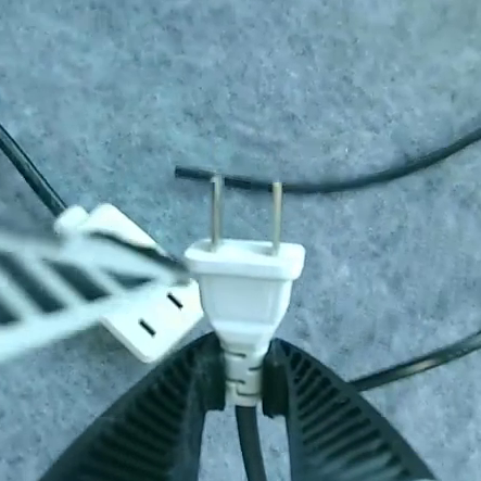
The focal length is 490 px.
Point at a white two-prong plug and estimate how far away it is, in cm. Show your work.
Position in the image: (244, 277)
Opposite edges: (193, 274), (288, 304)
Apparent span = √((288 - 193)² + (304 - 274)²) = 100 px
Real span ≈ 2.1 cm
Distance = focal length × real span / apparent span = 490 × 2.1 / 100 = 10.3 cm
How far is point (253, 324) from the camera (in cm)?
10.8
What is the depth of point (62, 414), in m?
0.16
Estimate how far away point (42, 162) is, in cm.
17.3
